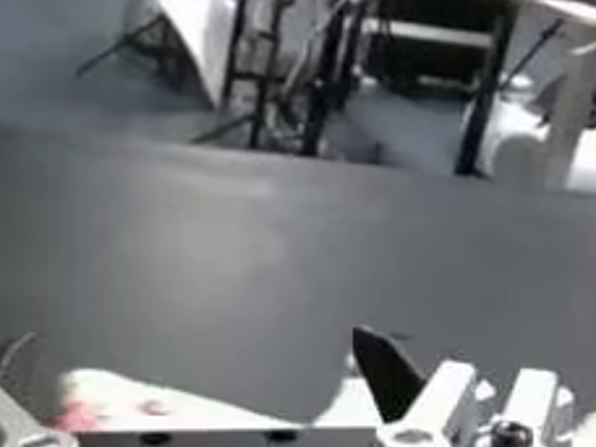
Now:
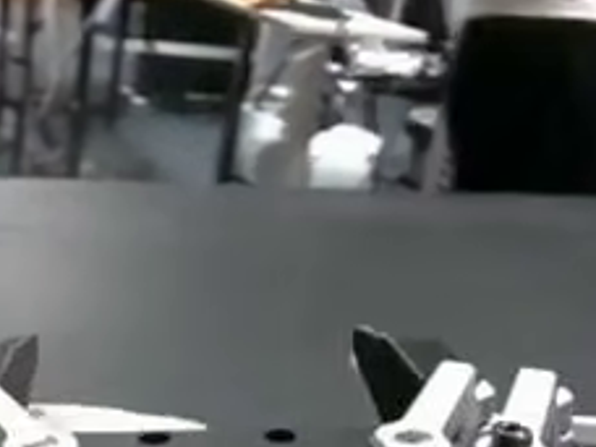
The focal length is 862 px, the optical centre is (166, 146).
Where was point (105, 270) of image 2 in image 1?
[475, 266]
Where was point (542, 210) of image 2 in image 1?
out of view
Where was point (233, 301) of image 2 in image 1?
out of view
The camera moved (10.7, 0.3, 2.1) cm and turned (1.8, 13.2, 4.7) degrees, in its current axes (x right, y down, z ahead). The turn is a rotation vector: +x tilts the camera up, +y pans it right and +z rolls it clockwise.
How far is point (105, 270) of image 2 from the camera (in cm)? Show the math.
Same point in image 1: (475, 266)
Lens distortion: small
Without the rotation = (475, 266) rotated by (-1.8, -13.2, -4.7) degrees = (275, 270)
Disparity in x = 275 - 105 = 170 px
Pixels from centre = 275 - 166 = 109 px
Depth = (focal length * move right - pixels from centre * move ahead) / disparity = (862 * 10.7 - 109 * 2.1) / 170 = (9223.4 - 228.9) / 170 = 8994.5 / 170 = 52.9 cm
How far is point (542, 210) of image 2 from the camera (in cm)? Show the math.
Same point in image 1: out of view, so can't triangulate
Depth ~ 75.4 cm
